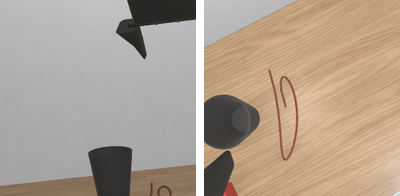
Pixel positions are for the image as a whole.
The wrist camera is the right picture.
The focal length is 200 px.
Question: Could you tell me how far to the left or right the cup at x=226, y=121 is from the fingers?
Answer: 6.7 inches to the left

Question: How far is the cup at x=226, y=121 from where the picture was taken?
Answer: approx. 14.3 inches

